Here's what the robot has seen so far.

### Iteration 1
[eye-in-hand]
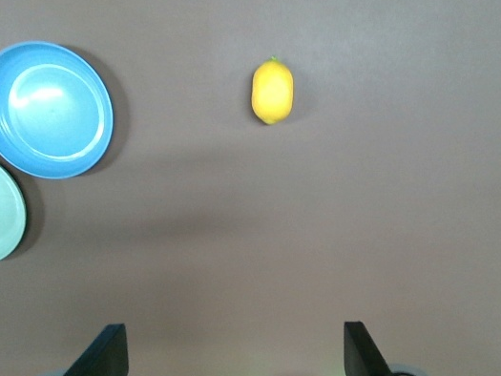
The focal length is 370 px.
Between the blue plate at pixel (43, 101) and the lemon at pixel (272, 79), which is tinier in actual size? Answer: the lemon
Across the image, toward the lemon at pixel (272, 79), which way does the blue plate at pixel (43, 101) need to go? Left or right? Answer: right

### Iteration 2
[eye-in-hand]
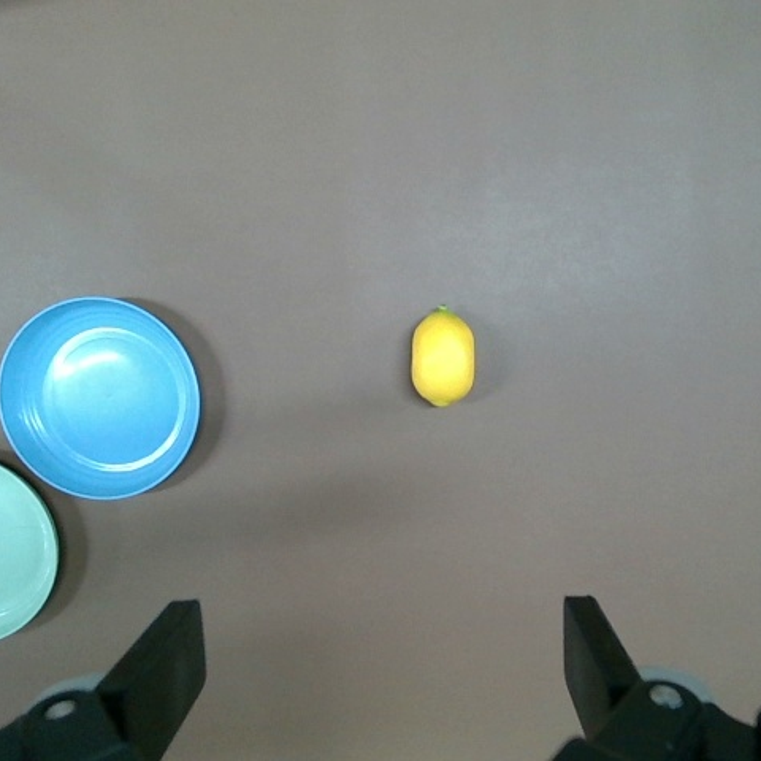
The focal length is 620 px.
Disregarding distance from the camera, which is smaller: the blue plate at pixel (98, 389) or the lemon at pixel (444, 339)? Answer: the lemon
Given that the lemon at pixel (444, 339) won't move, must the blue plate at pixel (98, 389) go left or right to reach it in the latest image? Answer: right
